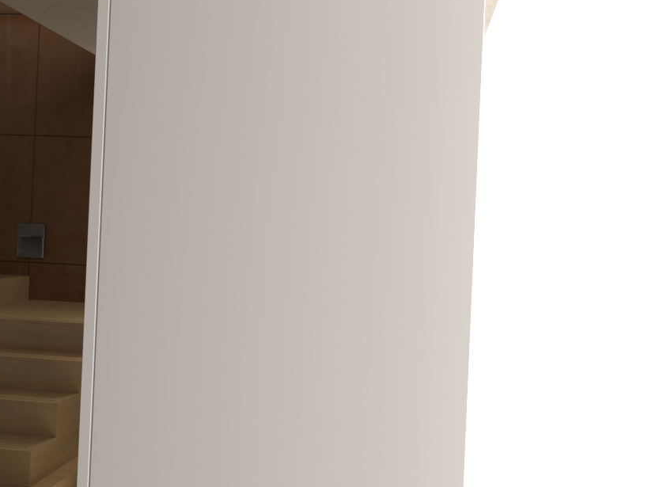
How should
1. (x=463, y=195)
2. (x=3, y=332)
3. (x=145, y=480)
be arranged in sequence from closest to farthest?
(x=463, y=195)
(x=145, y=480)
(x=3, y=332)

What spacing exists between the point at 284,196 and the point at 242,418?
1.13 ft

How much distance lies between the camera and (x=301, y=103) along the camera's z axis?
3.49ft

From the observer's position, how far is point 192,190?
1.09 metres

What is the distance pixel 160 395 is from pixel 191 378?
0.19 feet

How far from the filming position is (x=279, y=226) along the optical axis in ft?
3.51

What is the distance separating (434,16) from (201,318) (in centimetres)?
58

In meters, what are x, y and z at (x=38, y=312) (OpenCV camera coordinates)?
(-1.90, 0.46, 4.67)

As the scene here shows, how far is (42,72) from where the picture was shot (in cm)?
534

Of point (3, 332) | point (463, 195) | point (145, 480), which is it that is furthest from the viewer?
point (3, 332)

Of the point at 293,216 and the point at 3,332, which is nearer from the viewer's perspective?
the point at 293,216

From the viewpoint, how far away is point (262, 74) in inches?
42.1

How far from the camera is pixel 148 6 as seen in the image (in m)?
1.09

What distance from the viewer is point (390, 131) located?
1047 millimetres

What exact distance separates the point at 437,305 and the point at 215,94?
47cm

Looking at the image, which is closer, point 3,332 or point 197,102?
point 197,102

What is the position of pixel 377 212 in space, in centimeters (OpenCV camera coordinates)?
(8, -5, 105)

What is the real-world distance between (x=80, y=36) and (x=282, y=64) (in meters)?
3.03

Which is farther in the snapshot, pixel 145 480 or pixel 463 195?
pixel 145 480

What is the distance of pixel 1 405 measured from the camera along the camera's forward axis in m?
3.81

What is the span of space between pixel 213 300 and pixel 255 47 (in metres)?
0.39

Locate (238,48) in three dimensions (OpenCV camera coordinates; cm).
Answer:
(-13, -30, 107)

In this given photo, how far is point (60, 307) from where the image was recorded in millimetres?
4974
